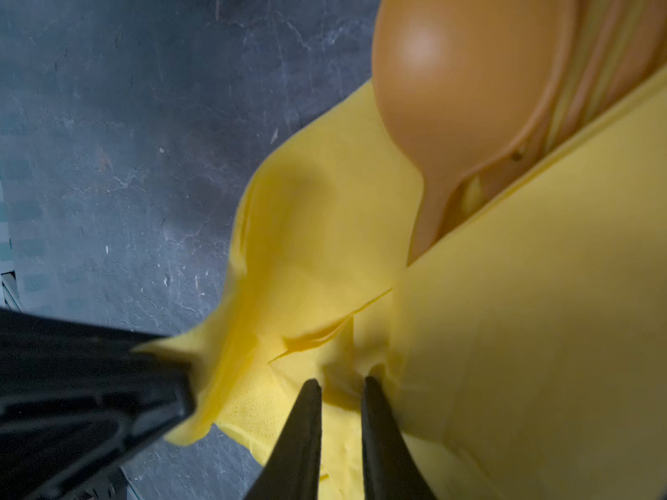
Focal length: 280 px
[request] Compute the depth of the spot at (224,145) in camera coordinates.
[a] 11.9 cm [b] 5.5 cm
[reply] a
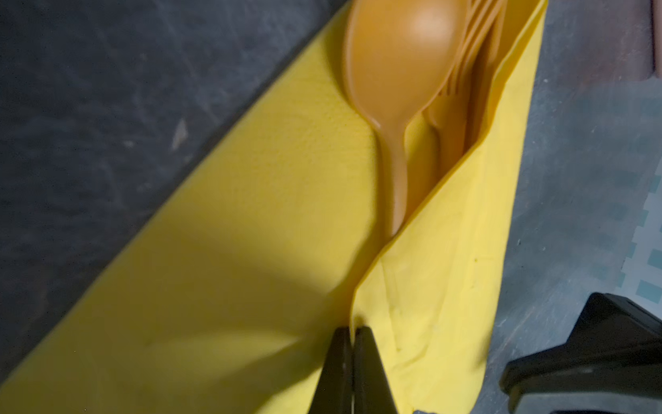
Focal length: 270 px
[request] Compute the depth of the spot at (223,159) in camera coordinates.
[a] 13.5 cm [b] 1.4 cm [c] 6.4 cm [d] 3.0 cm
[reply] c
